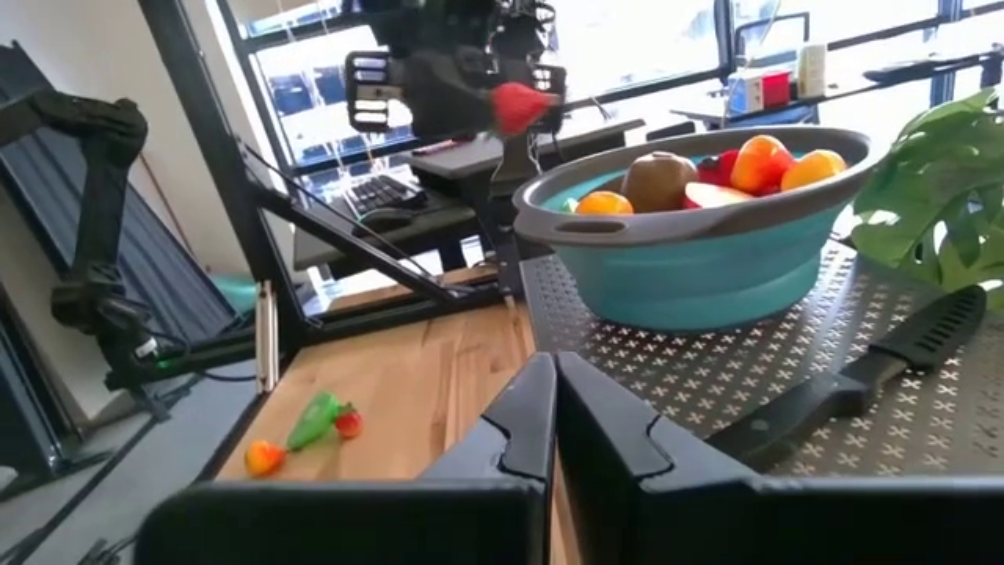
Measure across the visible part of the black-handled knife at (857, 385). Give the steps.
True size: about 1.8 cm
Edge pixels: (845, 365), (869, 406)
Size in the image = sqrt((869 - 845)^2 + (406 - 365)^2) = 48 px
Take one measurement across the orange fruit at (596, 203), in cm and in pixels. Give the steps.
True size: about 2.4 cm
Edge pixels: (579, 203), (629, 203)
Size in the image = 629 - 579 = 50 px
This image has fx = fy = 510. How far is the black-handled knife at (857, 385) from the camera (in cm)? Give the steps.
Distance = focal length * true size / size in the image = 510 * 1.8 / 48 = 19.1 cm
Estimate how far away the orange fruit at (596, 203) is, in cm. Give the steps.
Distance = focal length * true size / size in the image = 510 * 2.4 / 50 = 24.5 cm
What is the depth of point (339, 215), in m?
0.769
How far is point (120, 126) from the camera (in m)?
0.674
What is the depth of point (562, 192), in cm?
35.4
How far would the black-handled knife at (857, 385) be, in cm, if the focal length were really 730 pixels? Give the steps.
Distance = focal length * true size / size in the image = 730 * 1.8 / 48 = 27.4 cm
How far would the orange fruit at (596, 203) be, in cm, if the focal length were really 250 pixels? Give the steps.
Distance = focal length * true size / size in the image = 250 * 2.4 / 50 = 12.0 cm
